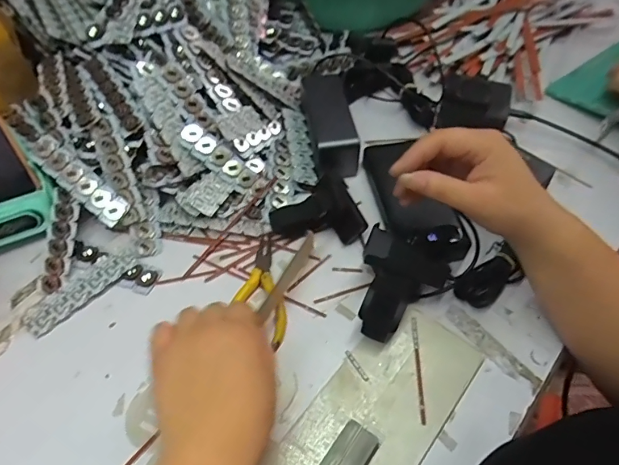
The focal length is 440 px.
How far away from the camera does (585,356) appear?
0.37 metres

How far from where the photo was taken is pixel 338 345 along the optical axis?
1.272 feet

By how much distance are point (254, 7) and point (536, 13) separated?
442mm

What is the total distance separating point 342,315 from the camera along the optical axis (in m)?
0.41

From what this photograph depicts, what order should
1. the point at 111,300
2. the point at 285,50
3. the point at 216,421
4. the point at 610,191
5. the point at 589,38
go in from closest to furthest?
the point at 216,421, the point at 111,300, the point at 610,191, the point at 285,50, the point at 589,38

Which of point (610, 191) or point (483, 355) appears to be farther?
point (610, 191)

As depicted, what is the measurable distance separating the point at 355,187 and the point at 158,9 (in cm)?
29.6

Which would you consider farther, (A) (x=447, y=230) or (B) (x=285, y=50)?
(B) (x=285, y=50)

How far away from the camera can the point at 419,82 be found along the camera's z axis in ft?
2.09

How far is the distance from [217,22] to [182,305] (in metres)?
0.33

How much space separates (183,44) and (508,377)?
18.42 inches

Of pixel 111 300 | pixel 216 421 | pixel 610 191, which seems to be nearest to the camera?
pixel 216 421

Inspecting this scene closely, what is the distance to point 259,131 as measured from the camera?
50.5cm

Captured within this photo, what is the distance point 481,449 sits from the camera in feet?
1.11

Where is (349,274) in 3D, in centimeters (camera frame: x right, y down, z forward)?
(4.0, 4.1, 43.2)

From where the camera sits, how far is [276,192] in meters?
0.48

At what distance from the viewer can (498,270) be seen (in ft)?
1.36

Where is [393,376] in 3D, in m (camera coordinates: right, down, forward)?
(0.070, 0.119, 0.362)

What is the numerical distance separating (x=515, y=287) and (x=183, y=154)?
1.174 feet

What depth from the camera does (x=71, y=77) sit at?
475mm

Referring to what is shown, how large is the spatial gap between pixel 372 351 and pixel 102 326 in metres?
0.25

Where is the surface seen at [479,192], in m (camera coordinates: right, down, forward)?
(0.126, -0.030, 0.324)
